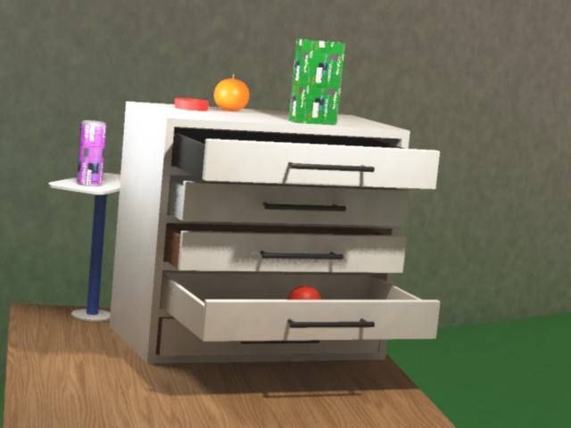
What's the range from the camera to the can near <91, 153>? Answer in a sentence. The camera is 2.84 m from the can near <91, 153>.
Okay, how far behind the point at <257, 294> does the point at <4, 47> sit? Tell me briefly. About 2.41 m.
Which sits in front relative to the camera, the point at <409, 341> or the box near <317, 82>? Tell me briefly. Should be the box near <317, 82>.
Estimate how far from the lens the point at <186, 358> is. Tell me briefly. 2.70 m or so.
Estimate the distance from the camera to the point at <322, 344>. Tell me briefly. Roughly 2.79 m.
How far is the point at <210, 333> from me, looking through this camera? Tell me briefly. About 2.44 m.
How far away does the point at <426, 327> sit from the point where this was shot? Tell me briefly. Close to 2.61 m.
